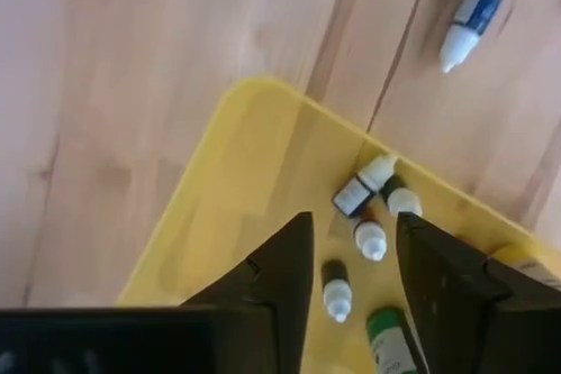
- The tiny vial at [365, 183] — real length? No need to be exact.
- 2 inches
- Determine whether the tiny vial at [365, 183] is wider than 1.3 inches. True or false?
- false
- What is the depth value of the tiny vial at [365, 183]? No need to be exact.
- 9 inches
